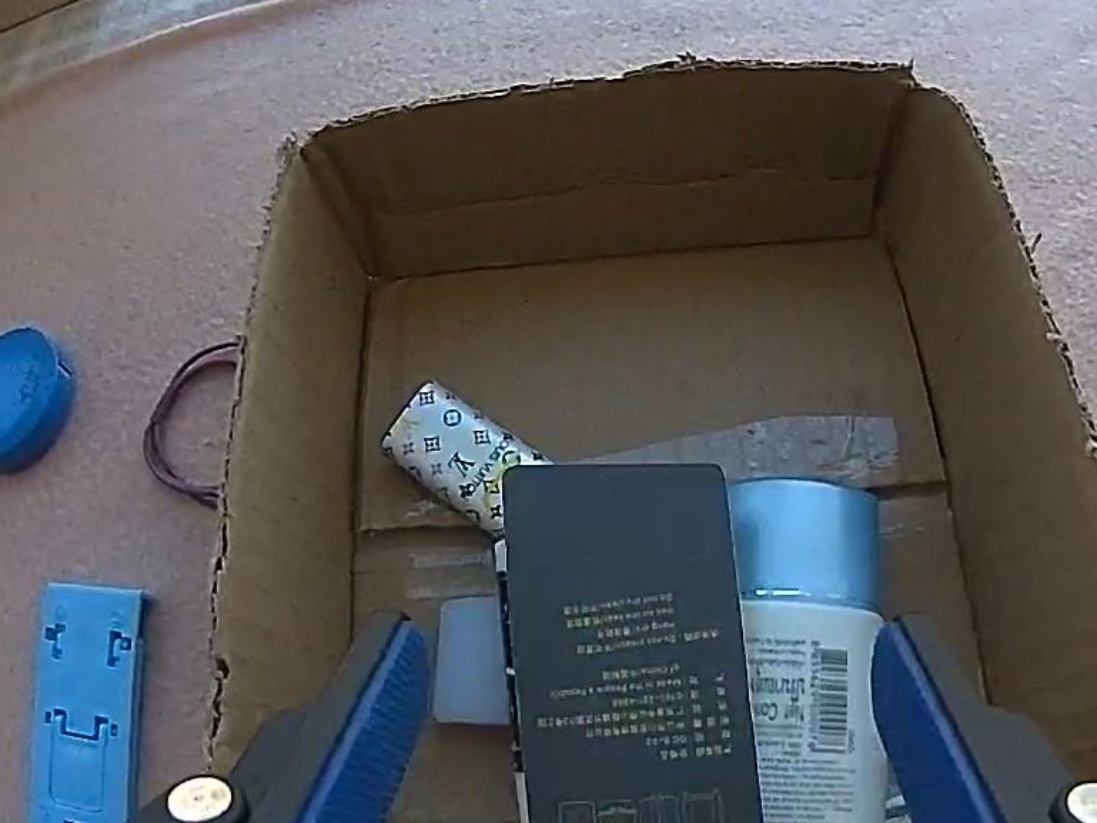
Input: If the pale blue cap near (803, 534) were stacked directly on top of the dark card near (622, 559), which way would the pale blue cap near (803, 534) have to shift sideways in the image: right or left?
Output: Left.
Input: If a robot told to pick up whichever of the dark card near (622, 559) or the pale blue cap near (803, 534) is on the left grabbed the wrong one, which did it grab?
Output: The pale blue cap.
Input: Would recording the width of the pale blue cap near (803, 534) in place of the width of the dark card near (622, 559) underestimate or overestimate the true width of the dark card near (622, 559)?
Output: Underestimate.
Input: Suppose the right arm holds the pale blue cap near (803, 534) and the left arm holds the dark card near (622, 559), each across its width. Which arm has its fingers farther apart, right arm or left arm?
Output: Left arm.
